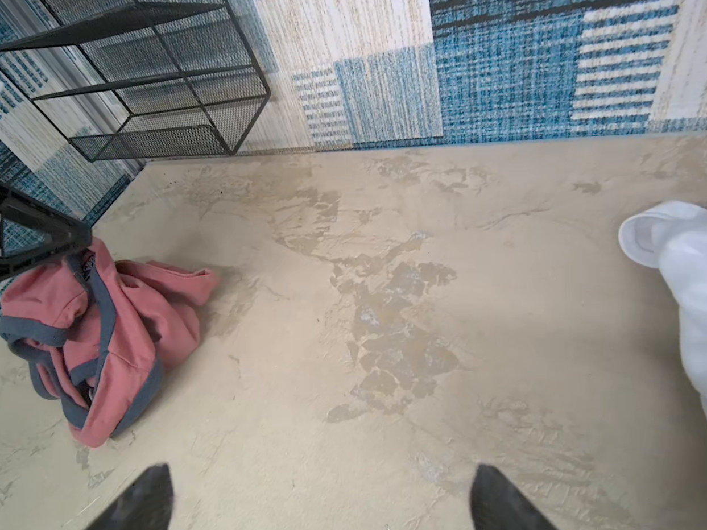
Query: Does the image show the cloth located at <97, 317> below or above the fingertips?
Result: above
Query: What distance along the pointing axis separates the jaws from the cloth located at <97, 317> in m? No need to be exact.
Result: approx. 0.25 meters
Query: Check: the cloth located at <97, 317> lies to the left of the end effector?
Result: yep
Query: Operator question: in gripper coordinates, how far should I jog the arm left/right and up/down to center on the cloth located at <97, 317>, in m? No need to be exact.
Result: left 0.21 meters, down 0.11 meters
